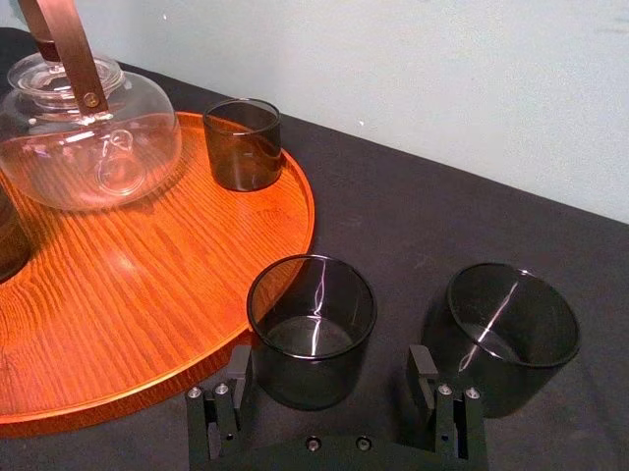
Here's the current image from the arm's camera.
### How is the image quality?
Fairly clear, but slightly grainy.

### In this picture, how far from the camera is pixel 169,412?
0.206 m

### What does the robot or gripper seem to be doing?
It seems to be picking up or placing a dark cup at the edge of the tray.

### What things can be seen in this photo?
A clear teapot, several dark see-through cups, a round orange-brown wooden tray, a dark tabletop, a pale wall and a black gripper.

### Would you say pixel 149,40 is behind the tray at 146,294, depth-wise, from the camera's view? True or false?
True

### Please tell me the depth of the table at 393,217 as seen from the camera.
0.336 m

